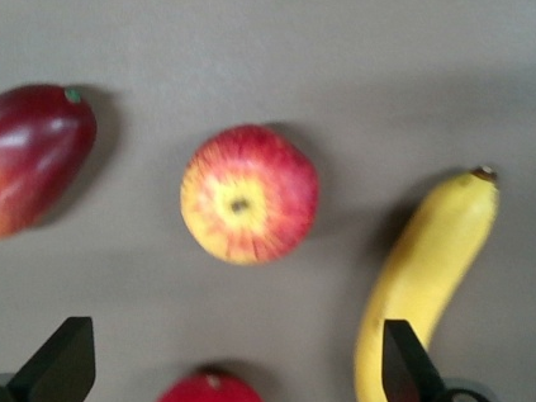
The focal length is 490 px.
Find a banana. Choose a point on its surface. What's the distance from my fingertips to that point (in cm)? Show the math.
Where the fingertips would meet: at (238, 346), depth ~ 16.4 cm
Banana: at (435, 250), depth ~ 26.4 cm
Ahead = object depth - fingertip depth = 26.4 - 16.4 = 10.0 cm
Right of the fingertips ~ 10.0 cm
Down from the fingertips ~ -1.4 cm
Total distance = sqrt(ahead**2 + right**2 + down**2) = sqrt(10.0**2 + 10.0**2 + (-1.4)**2) = 14.2 cm
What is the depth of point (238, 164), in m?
0.246
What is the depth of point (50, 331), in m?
0.341
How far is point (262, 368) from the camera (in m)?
0.325
